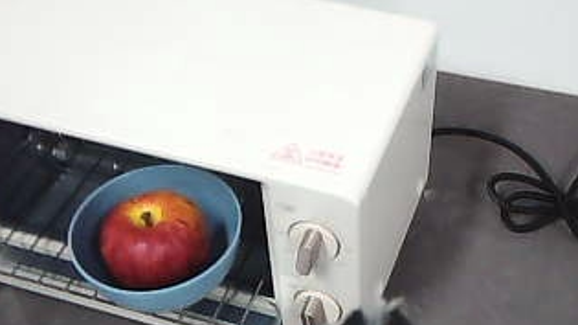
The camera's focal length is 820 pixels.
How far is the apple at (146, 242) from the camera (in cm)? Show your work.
Physical span ~ 7.4 cm
Endpoints: (101, 258), (205, 223)
Span in the image = sqrt((205 - 101)**2 + (258 - 223)**2) = 110 px
Depth = focal length * physical span / span in the image = 820 * 7.4 / 110 = 55.2 cm
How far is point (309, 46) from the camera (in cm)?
62.8
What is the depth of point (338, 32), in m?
0.643
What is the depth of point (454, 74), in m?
0.941
